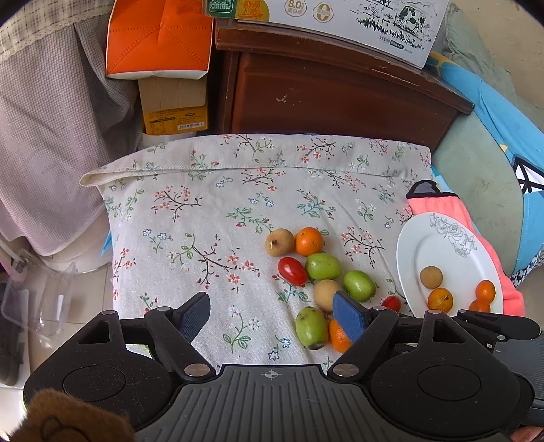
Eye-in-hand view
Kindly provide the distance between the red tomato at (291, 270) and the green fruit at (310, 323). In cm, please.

5.4 cm.

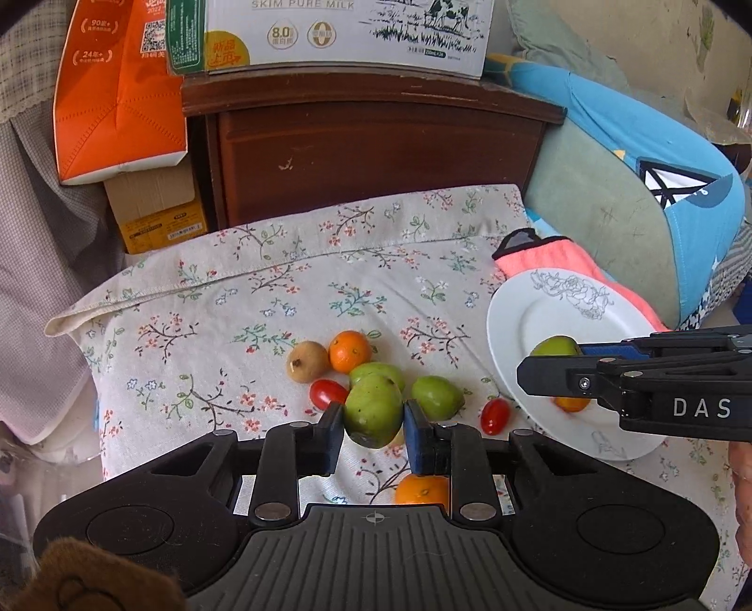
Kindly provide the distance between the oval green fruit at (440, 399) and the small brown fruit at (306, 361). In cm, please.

8.9 cm.

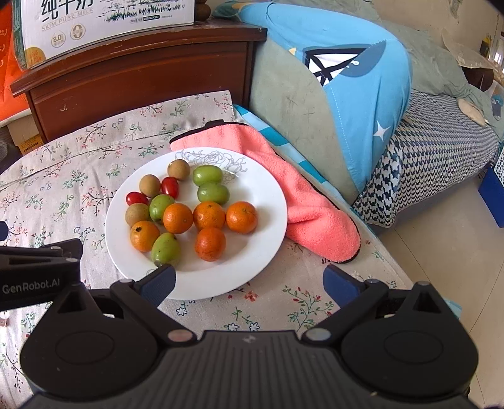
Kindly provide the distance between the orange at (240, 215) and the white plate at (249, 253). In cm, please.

3.8 cm.

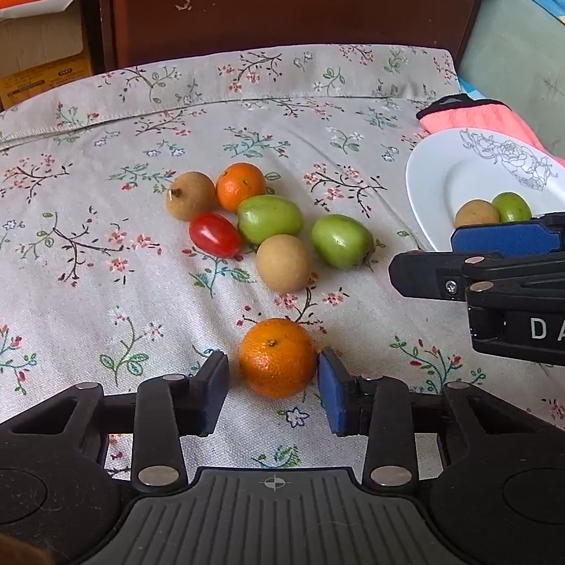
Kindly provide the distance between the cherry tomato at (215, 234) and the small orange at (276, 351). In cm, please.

8.2 cm.

